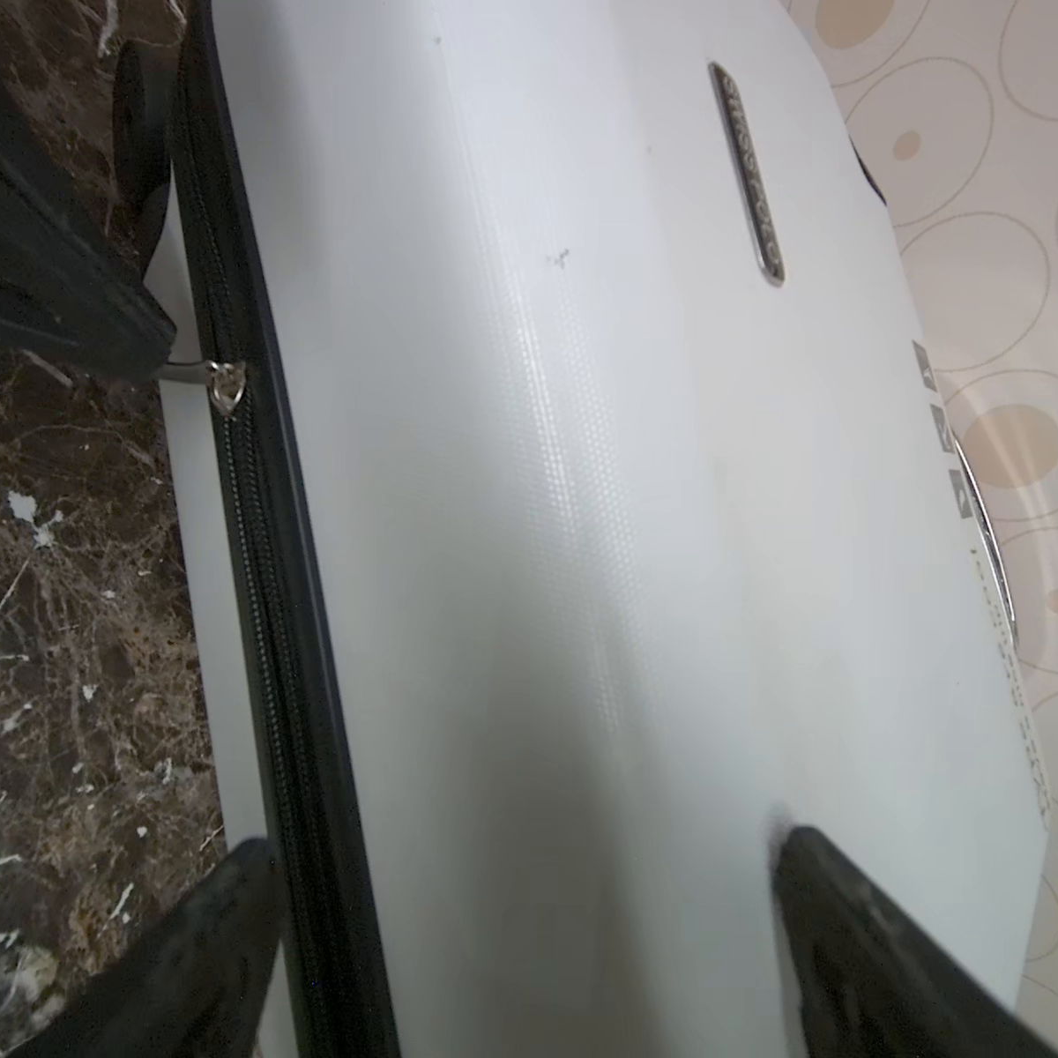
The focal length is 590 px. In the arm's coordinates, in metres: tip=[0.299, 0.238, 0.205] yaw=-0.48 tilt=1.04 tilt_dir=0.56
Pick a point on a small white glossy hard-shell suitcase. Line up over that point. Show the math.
Small white glossy hard-shell suitcase: pixel (597, 589)
Going straight down, the gripper lands at: (531, 863)
Error right in the image ≈ -0.010 m, ignoring height (the point only appears right of the landing spot because of the viewpoint)
Error up in the image ≈ 0.036 m
Image right, in the arm's axes = (cos(yaw), sin(yaw)) = (cos(-0.48), sin(-0.48)) = (0.887, -0.462)
Image up, in the arm's axes = (-sin(yaw), cos(yaw)) = (0.462, 0.887)
Move = error right × image right + error up × image up = -0.010 × (0.887, -0.462) + 0.036 × (0.462, 0.887) = (0.008, 0.037) m
Goal = tip + move = (0.299, 0.238) + (0.008, 0.037) = (0.307, 0.275) m
Distance to move = √(0.008² + 0.037²) = 0.038 m
Already lined up (within 0.02 m)? 0.038 ≥ 0.02, so no
